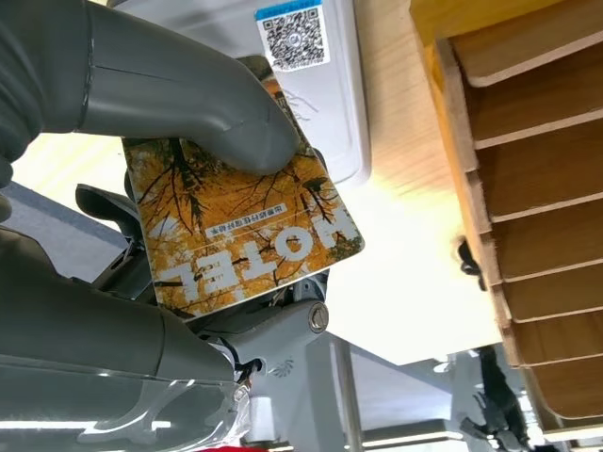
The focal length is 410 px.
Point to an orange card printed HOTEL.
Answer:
[246, 231]

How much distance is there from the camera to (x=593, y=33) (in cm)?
10.8

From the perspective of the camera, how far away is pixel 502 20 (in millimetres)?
123

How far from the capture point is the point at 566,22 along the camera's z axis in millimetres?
114

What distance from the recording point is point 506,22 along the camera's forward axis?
124mm

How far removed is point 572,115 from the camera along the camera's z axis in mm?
117

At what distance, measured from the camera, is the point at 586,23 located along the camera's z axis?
0.365 ft

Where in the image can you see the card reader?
[319,81]
